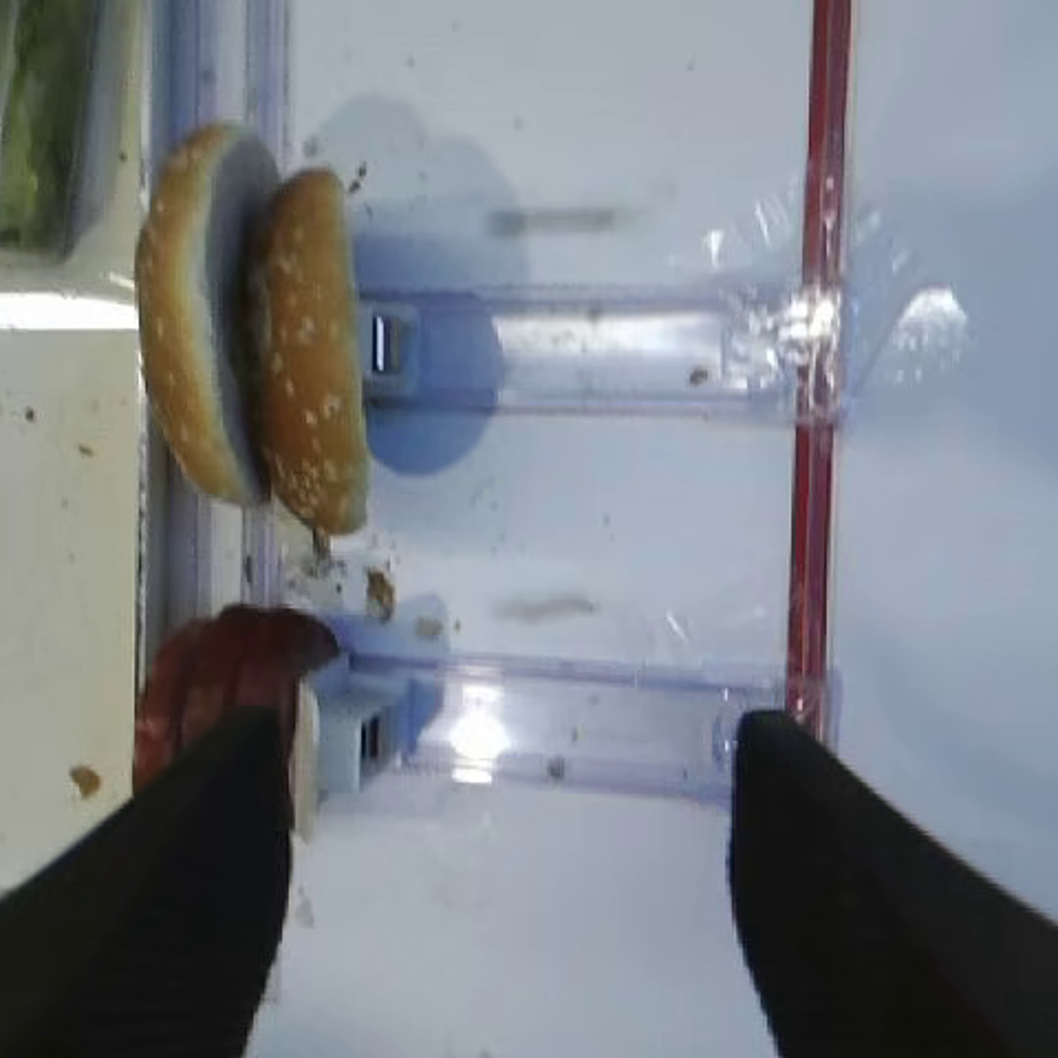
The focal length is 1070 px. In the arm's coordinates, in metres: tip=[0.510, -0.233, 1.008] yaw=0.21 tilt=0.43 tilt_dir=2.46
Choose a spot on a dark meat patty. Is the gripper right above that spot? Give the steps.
Dark meat patty: at (219, 664)
Going straight down, the gripper lands at: (694, 580)
Gap right in the image ~ -0.117 m
Gap up in the image ~ -0.020 m
Image right, in the arm's axes = (cos(yaw), sin(yaw)) = (cos(0.21), sin(0.21)) = (0.978, 0.208)
Image up, in the arm's axes = (-sin(yaw), cos(yaw)) = (-0.208, 0.978)
Move = gap right * image right + gap up * image up = -0.117 * (0.978, 0.208) + (-0.020) * (-0.208, 0.978) = (-0.110, -0.044) m
Target = tip + move = (0.510, -0.233) + (-0.110, -0.044) = (0.400, -0.277) m
Distance to move = sqrt((-0.110)**2 + (-0.044)**2) = 0.118 m
Lined up (within 0.02 m)? 0.118 >= 0.02, so no
